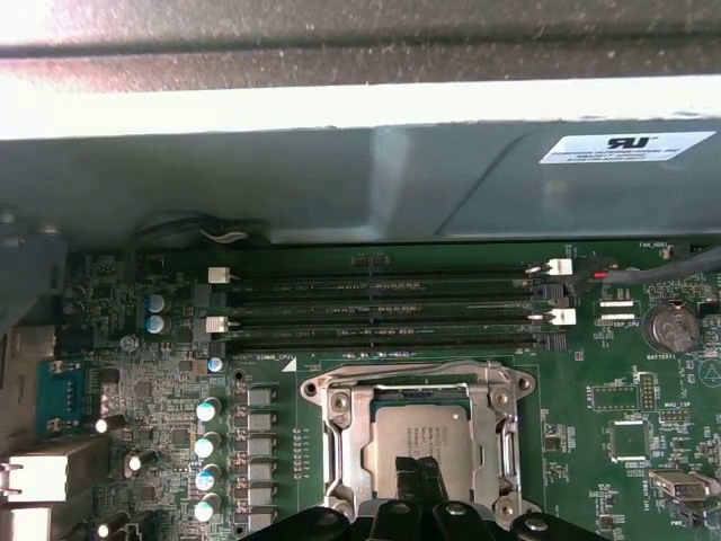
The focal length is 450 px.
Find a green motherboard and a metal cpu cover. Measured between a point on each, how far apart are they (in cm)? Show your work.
Green motherboard: pixel (620, 417), depth: about 19.6 cm
Metal cpu cover: pixel (379, 419), depth: about 18.9 cm
Offset across the image: about 10.7 cm
Depth offset = 19.6 - 18.9 = 0.7 cm
Straight-line distance = sqrt(offset across the image^2 + depth offset^2) = sqrt(10.7^2 + 0.7^2) = 10.7 cm
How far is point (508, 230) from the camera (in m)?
0.19
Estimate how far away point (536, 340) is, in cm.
19.6
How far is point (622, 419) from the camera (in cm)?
19.6
